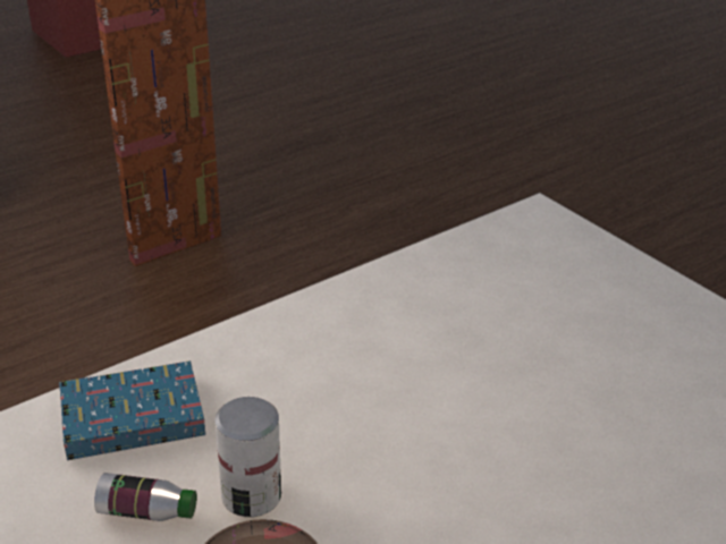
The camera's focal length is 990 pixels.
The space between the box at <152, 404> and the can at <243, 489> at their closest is 8.0 centimeters.
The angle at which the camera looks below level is 35 degrees.
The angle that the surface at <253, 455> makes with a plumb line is 0 degrees.
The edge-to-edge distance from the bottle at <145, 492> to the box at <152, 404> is 6.1 centimeters.
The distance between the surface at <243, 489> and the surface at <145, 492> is 10.3 centimeters.
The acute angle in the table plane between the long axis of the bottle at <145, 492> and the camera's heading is 83 degrees.
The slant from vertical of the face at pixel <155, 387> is 90 degrees.
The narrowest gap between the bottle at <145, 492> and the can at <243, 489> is 2.6 centimeters.
